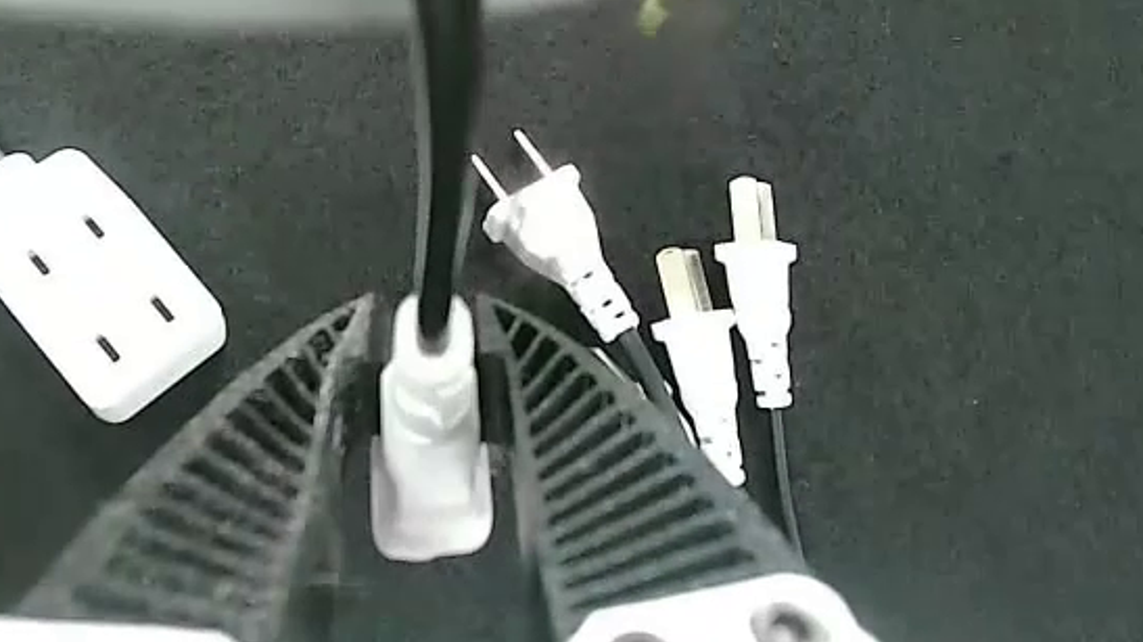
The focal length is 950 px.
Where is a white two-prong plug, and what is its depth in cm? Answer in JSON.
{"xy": [427, 450], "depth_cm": 11.8}
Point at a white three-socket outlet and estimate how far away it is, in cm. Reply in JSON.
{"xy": [90, 285], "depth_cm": 18.4}
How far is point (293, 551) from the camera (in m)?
0.09
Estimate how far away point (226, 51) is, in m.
0.22
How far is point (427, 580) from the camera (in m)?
0.20
